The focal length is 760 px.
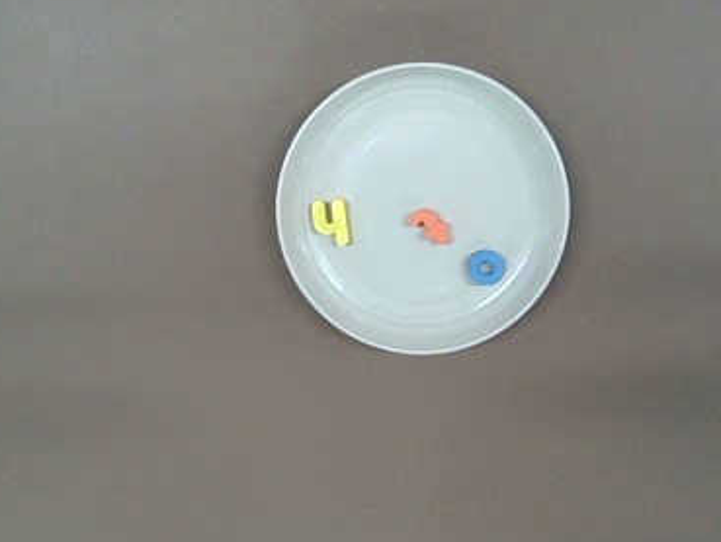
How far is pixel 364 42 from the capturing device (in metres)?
0.519

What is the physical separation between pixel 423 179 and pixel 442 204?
22 mm

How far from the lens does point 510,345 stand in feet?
1.817

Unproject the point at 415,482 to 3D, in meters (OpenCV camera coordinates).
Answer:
(0.043, 0.165, 0.582)

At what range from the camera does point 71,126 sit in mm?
548

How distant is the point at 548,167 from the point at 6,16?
1.280 feet

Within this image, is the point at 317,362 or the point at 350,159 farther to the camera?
the point at 317,362

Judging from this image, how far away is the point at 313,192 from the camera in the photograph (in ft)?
1.752

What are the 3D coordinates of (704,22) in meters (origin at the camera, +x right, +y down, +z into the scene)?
(0.226, -0.163, 0.498)

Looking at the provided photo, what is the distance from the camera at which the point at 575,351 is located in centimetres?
55.0

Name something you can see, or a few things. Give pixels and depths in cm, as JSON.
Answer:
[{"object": "beige plate", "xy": [421, 122], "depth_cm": 52.1}]

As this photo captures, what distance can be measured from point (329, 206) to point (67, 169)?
0.195 meters

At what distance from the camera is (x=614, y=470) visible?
22.30 inches

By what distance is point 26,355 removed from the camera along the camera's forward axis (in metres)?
0.589

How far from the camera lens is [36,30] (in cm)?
53.6

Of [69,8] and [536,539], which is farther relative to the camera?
[536,539]

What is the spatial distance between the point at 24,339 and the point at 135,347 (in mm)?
89

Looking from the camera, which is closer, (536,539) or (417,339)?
(417,339)
